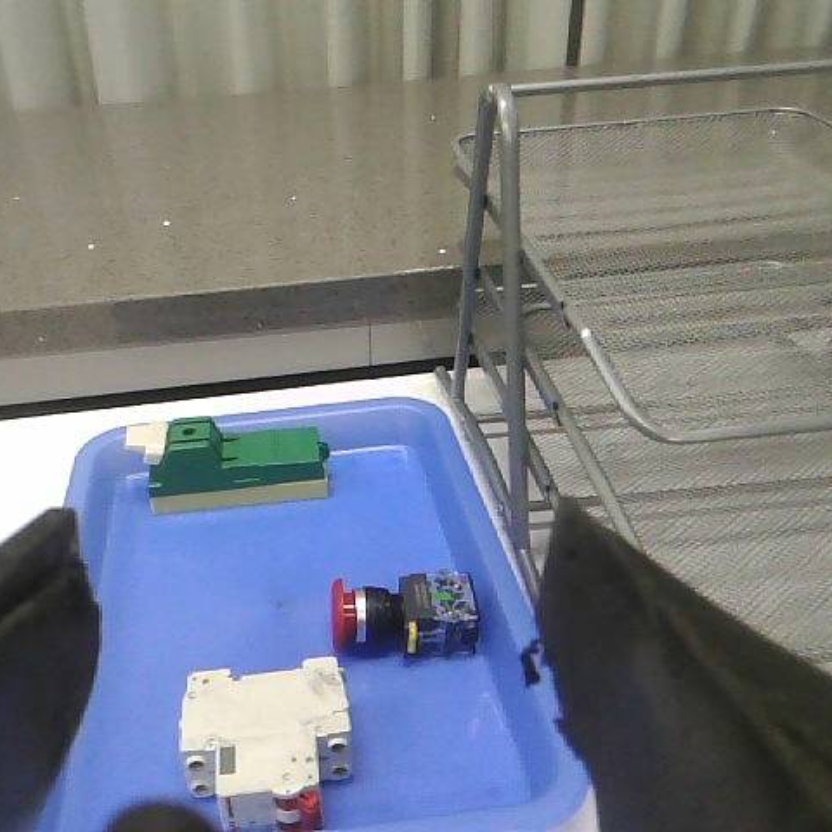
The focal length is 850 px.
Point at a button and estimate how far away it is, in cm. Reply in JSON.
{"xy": [406, 614], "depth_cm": 44.2}
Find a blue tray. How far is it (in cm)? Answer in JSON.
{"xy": [274, 574], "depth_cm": 51.1}
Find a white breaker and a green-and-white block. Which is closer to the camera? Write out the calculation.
White breaker: pixel (274, 737), depth ≈ 37.8 cm
Green-and-white block: pixel (240, 465), depth ≈ 55.2 cm
Comparison: 37.8 < 55.2
Closer to the camera: white breaker
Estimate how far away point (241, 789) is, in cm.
35.8
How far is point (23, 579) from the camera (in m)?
0.089
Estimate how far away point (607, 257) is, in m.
0.512
